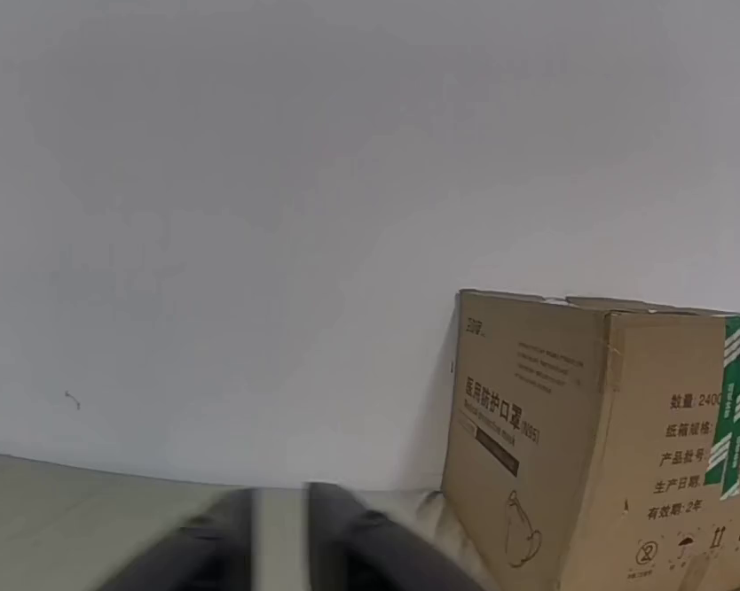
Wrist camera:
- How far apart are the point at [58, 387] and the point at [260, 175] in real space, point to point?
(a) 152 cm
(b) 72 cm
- (b)
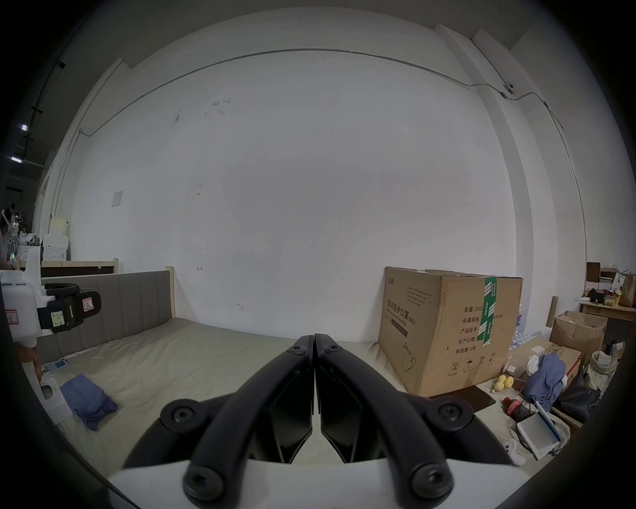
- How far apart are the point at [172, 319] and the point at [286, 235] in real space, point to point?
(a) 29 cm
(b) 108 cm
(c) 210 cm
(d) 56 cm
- (b)
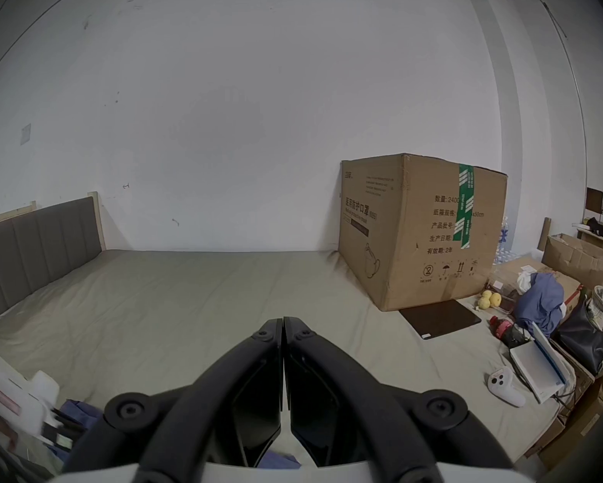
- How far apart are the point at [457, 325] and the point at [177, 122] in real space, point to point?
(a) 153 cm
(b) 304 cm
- (a)
